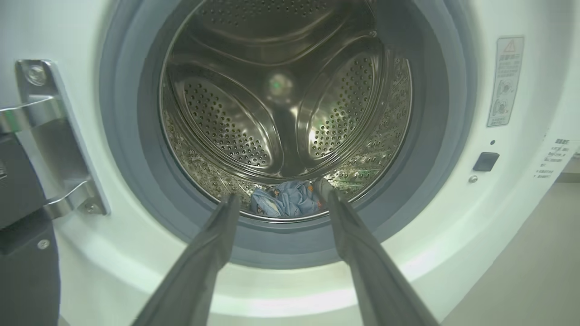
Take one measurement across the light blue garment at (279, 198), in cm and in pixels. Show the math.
Actual span ≈ 12.6 cm
Edges: (251, 200), (317, 197)
Apparent span = sqrt((317 - 251)^2 + (200 - 197)^2) = 66 px
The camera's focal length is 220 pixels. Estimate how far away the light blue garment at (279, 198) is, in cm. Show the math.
Distance from the camera = focal length * actual span / apparent span = 220 * 12.6 / 66 = 42.0 cm
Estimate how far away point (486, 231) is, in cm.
26.9
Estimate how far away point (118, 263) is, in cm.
24.2
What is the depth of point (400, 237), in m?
0.288
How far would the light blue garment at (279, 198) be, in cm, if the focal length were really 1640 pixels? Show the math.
Distance from the camera = focal length * actual span / apparent span = 1640 * 12.6 / 66 = 313.1 cm
